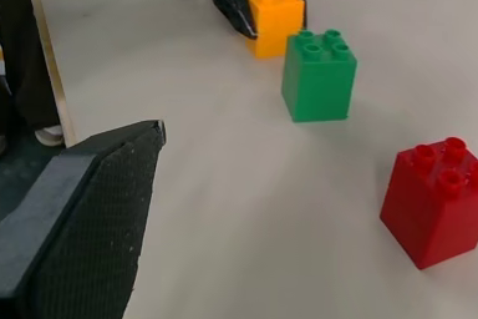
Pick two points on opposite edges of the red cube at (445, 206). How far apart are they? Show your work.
Physical size ≈ 5.0 cm
Edge pixels: (404, 151), (475, 246)
Size in the image = √((475 − 404)² + (246 − 151)²) = 119 px
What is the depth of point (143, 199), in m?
0.091
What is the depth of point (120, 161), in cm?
8.1
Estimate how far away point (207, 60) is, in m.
0.313
